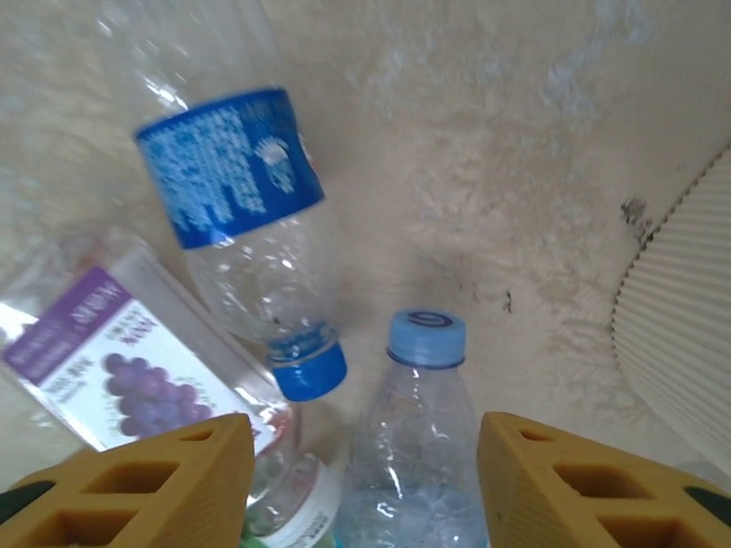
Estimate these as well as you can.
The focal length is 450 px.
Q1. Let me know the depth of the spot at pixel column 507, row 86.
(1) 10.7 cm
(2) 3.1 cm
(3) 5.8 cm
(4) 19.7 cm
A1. 4

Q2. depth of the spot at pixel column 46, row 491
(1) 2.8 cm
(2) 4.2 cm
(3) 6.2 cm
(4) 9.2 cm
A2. 3

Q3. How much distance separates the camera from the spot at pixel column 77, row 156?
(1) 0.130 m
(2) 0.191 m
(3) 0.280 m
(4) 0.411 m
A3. 2

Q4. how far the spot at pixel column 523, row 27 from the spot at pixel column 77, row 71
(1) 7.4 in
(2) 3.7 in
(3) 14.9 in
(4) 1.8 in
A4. 1

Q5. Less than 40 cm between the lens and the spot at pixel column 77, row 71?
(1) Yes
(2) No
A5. 1

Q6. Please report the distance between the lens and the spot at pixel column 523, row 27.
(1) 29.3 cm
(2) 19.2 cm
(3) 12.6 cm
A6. 2

